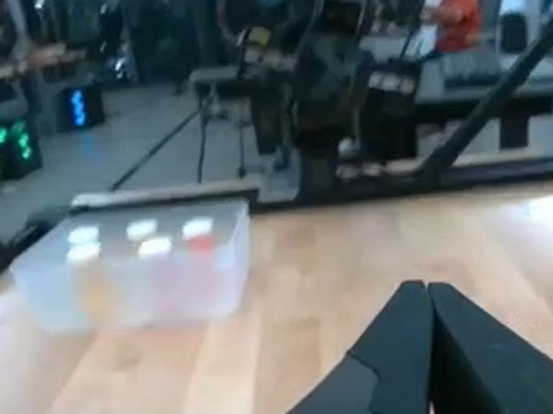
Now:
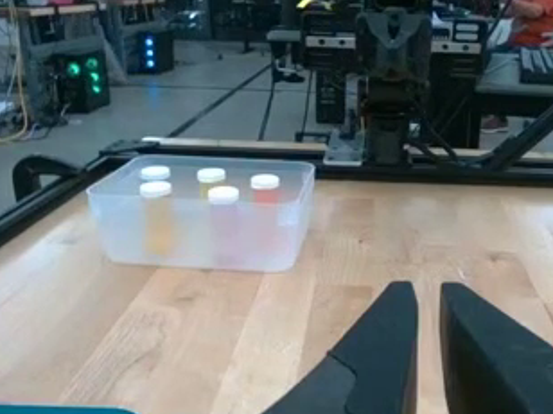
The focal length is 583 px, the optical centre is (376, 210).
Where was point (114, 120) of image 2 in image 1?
[47, 183]
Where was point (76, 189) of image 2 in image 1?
[4, 264]
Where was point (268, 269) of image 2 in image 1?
[211, 317]
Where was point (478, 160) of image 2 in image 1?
[411, 173]
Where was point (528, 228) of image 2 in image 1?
[469, 232]
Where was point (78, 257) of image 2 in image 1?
[12, 335]
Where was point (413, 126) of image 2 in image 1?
[345, 149]
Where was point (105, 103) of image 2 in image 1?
[36, 166]
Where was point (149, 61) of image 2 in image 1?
[79, 117]
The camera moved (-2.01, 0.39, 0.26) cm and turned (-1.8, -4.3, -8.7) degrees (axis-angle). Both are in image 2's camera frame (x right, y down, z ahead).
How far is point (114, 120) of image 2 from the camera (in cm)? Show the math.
Match in image 1: (47, 183)
Lens distortion: small
Corrected for the turn = (47, 183) rotated by (1.8, 4.3, 8.7) degrees = (110, 121)
Disparity in x = 110 - 114 = -4 px, too small to triangulate
Depth by eye ≈ 395.1 cm
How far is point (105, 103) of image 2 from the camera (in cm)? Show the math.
Match in image 1: (36, 166)
Lens distortion: small
Corrected for the turn = (36, 166) rotated by (1.8, 4.3, 8.7) degrees = (102, 104)
Disparity in x = 102 - 105 = -3 px, too small to triangulate
Depth by eye ≈ 436.1 cm
